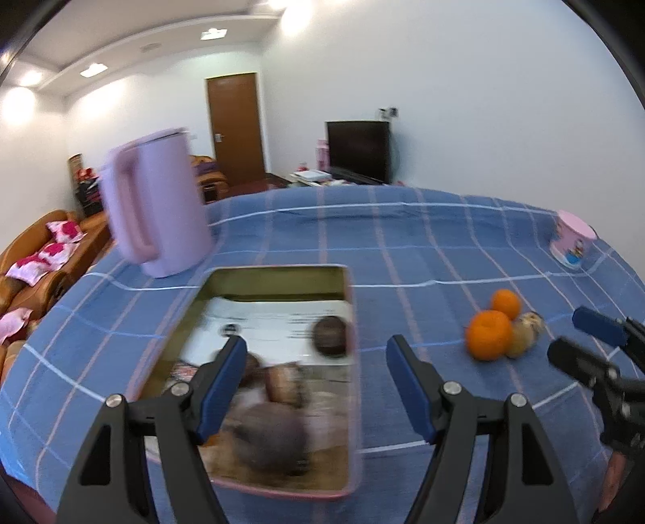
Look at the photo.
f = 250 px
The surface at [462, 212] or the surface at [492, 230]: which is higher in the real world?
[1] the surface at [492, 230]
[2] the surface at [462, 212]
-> 2
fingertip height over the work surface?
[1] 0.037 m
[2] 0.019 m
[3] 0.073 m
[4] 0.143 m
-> 3
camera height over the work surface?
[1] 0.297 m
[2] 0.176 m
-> 2
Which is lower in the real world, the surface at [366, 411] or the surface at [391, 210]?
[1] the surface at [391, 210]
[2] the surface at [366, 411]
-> 2
